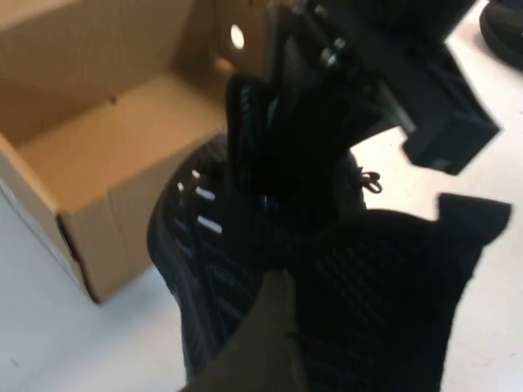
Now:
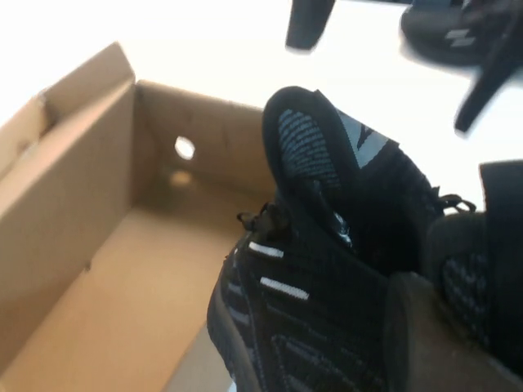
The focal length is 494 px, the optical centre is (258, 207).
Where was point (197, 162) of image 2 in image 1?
[243, 56]
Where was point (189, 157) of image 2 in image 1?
[239, 46]
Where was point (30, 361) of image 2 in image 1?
[34, 152]
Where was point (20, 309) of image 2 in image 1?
[42, 104]
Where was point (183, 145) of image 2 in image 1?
[236, 34]
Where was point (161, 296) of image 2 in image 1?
[164, 147]
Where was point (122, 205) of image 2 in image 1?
[164, 63]
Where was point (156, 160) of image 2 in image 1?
[209, 39]
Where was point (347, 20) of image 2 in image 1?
out of view
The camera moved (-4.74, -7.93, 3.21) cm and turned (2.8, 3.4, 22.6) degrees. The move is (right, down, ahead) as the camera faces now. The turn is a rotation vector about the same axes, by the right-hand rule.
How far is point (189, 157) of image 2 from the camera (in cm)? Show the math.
Same point in image 1: (239, 46)
Lens distortion: small
With the camera's turn undone = (239, 46) rotated by (-2.8, -3.4, -22.6) degrees = (155, 96)
Disparity in y = 96 − 157 = -61 px
Pixels from centre = 96 − 207 = -111 px
Depth = (focal length × move down − pixels from centre × move ahead) / disparity = (494 × (-7.93) − (-111) × 3.21) / (-61) = (-3917.42 − (-356.31)) / (-61) = -3561.11 / (-61) = 58.4 cm
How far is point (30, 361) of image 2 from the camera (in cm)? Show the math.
Same point in image 1: (34, 152)
Lens distortion: small
With the camera's turn undone = (34, 152) rotated by (-2.8, -3.4, -22.6) degrees = (-1, 273)
Disparity in y = 273 − 361 = -88 px
Pixels from centre = 273 − 207 = 66 px
Depth = (focal length × move down − pixels from centre × move ahead) / disparity = (494 × (-7.93) − 66 × 3.21) / (-88) = (-3917.42 − 211.86) / (-88) = -4129.28 / (-88) = 46.9 cm
